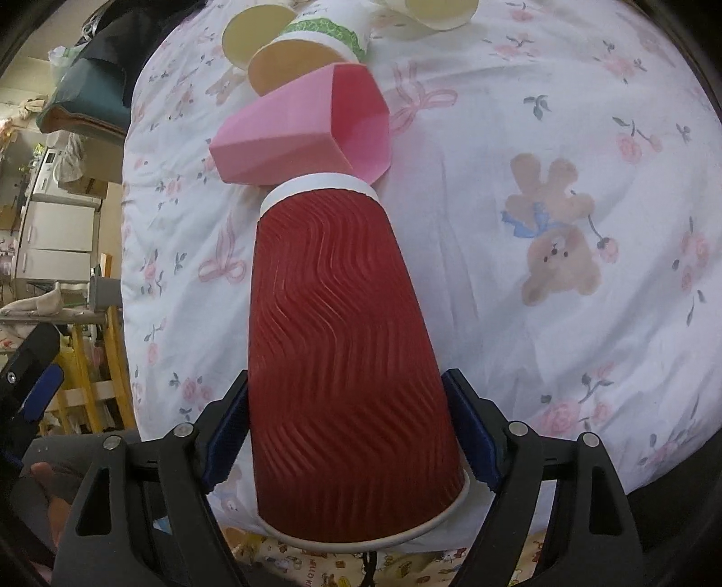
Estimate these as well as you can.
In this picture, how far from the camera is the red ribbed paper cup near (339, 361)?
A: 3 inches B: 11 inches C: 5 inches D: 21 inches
A: 3 inches

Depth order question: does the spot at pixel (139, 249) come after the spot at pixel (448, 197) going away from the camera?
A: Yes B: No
A: Yes

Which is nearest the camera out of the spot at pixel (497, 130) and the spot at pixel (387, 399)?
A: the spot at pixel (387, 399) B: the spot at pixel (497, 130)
A: the spot at pixel (387, 399)

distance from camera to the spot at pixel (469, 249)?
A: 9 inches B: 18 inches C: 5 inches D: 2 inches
C: 5 inches

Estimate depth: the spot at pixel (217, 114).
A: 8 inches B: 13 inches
A: 8 inches

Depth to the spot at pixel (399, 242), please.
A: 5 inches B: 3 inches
A: 5 inches

